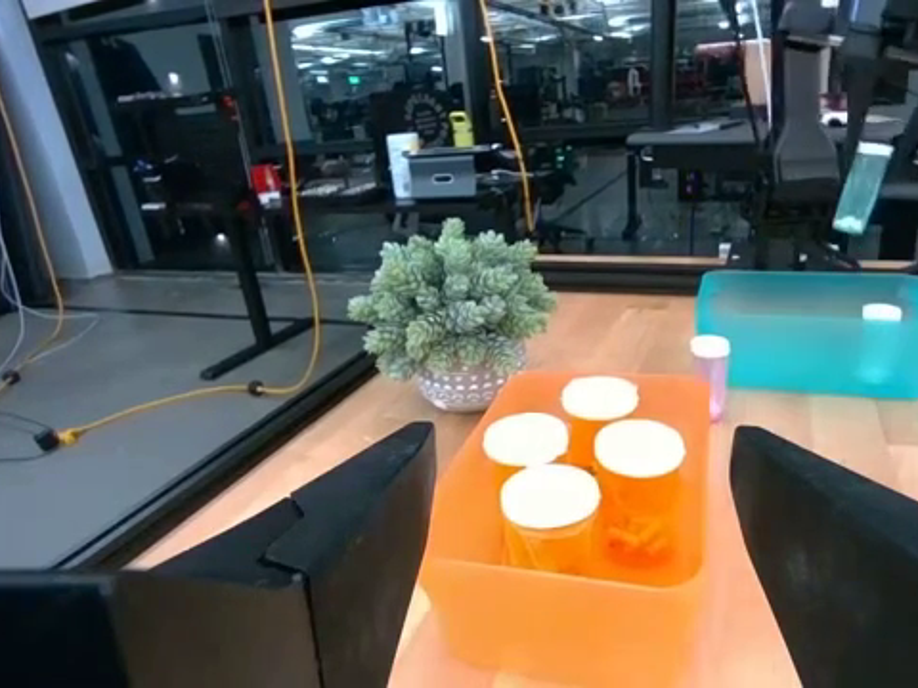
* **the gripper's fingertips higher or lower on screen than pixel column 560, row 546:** higher
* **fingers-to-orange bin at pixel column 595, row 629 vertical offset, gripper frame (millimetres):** 135 down
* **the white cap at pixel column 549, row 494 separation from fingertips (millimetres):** 183
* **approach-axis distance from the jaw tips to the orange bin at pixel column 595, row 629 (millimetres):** 98
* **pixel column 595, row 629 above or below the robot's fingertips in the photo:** below
